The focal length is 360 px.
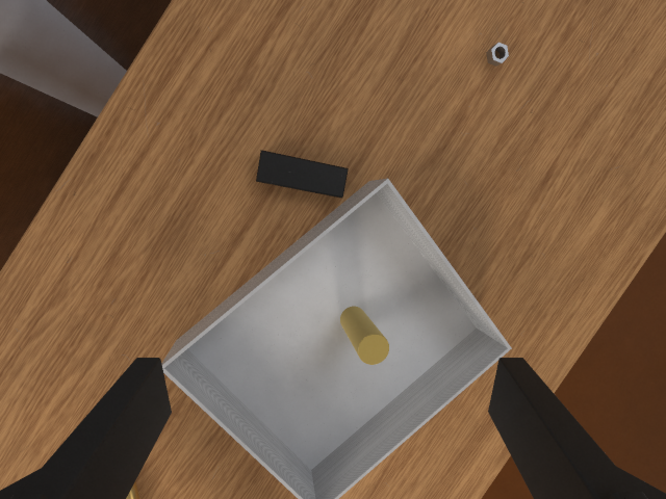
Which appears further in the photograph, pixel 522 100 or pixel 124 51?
pixel 124 51

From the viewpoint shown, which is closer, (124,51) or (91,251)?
(91,251)

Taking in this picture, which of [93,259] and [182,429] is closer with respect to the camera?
[93,259]

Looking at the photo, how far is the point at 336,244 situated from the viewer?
0.335 meters

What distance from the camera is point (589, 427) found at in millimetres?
1254

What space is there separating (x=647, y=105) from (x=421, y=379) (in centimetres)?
37.0

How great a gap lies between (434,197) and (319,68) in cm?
15.8

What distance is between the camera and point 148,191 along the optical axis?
303mm

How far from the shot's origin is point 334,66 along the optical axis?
1.030 feet

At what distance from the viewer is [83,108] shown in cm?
50.7

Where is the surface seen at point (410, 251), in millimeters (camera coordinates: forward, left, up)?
(349, -75, -2)

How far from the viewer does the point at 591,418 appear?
4.101ft

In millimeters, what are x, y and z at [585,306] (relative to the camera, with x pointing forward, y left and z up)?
(398, -280, -63)

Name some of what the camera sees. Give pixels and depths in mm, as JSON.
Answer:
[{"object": "block", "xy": [301, 174], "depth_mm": 307}, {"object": "bin", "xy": [308, 361], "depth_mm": 347}, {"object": "cylinder", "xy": [364, 336], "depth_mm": 278}, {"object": "nut", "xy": [502, 52], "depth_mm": 334}]

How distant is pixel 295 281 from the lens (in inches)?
13.12

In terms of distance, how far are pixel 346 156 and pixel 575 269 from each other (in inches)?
11.03

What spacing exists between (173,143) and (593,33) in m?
0.412

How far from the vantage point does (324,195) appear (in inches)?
12.96
